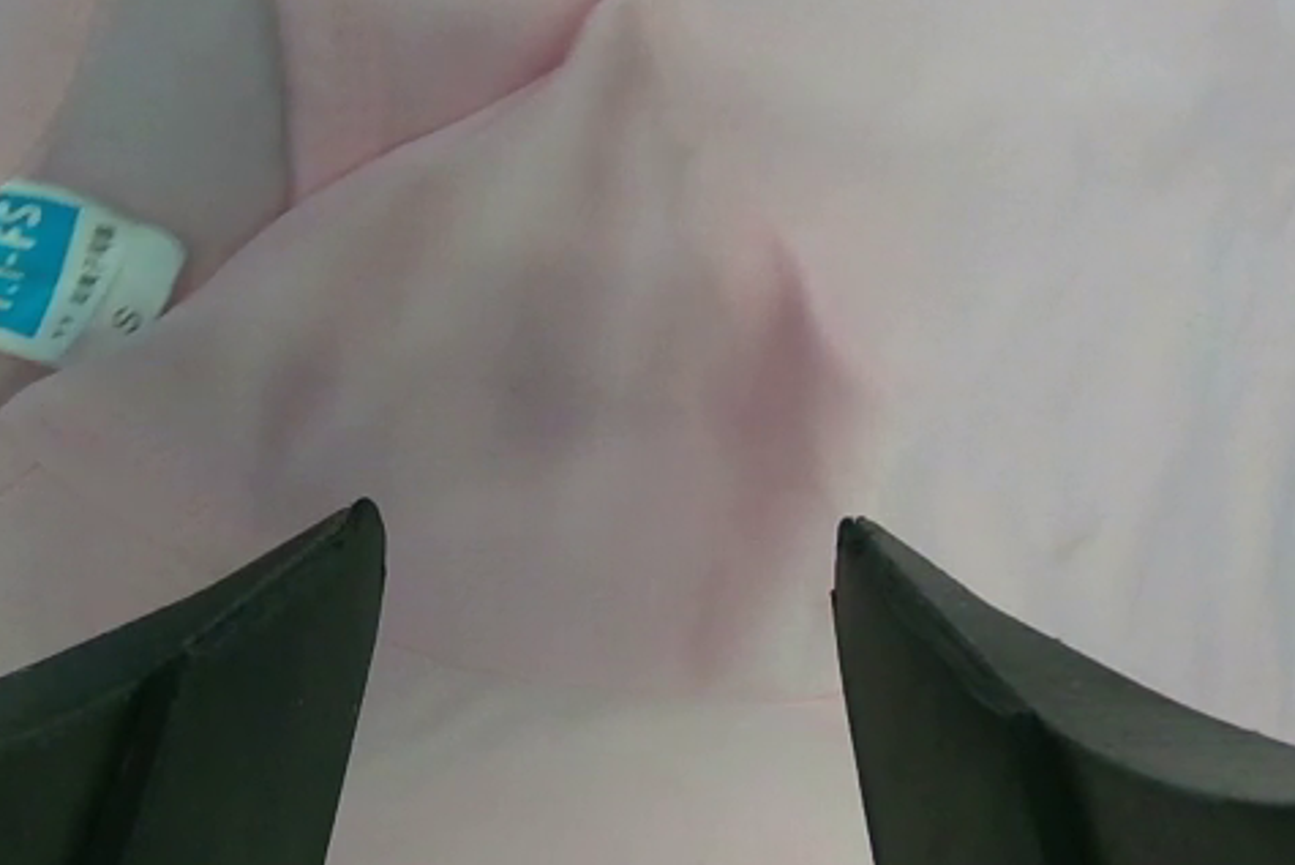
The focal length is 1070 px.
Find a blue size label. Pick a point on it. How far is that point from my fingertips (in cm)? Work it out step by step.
Where the fingertips would meet: pixel (605, 538), depth ≈ 14.9 cm
Blue size label: pixel (50, 268), depth ≈ 15.3 cm
Ahead = object depth - fingertip depth = 15.3 - 14.9 = 0.4 cm
Right of the fingertips ≈ -8.0 cm
Down from the fingertips ≈ -3.8 cm
Straight-line distance = √(ahead² + right² + down²) = √(0.4² + (-8.0)² + (-3.8)²) = 8.9 cm
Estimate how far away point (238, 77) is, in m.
0.159
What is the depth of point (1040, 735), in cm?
7.6
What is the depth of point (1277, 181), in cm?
30.7
